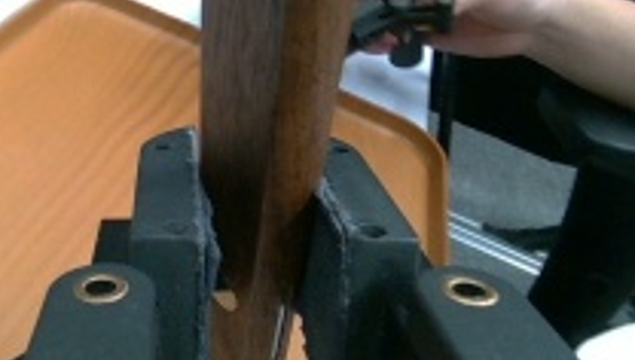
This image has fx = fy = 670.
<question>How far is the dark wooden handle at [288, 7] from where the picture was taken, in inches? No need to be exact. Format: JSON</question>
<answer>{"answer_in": 3}</answer>
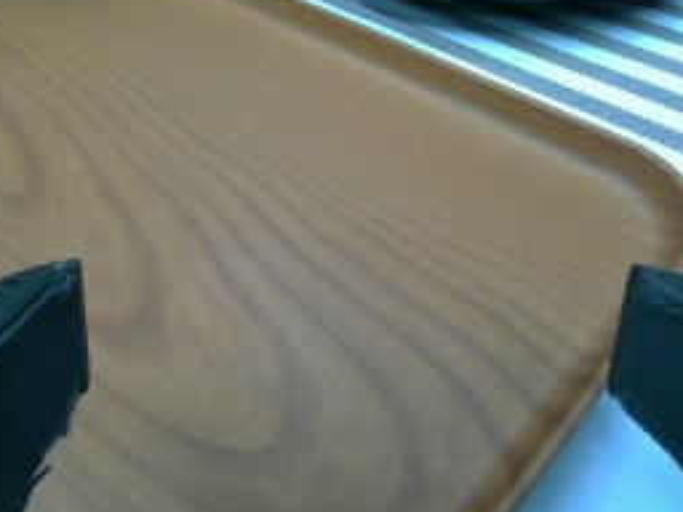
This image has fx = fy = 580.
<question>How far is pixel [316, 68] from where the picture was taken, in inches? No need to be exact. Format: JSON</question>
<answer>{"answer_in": 9}</answer>
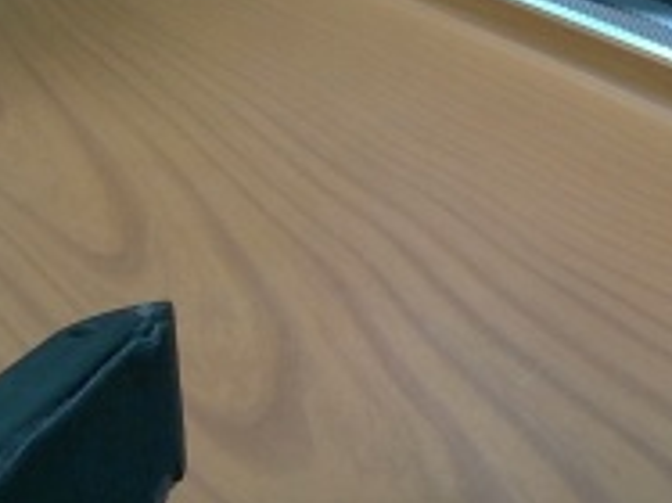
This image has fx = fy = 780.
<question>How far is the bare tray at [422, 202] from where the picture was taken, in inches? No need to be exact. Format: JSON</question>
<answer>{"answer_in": 8}</answer>
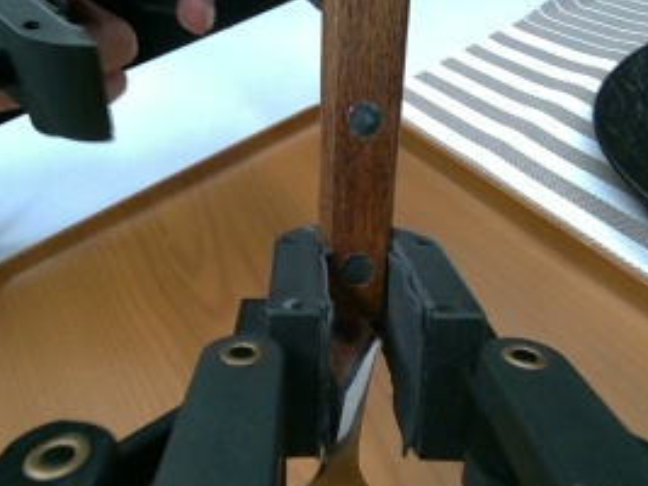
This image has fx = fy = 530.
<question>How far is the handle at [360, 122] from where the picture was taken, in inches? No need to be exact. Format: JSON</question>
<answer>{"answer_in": 3}</answer>
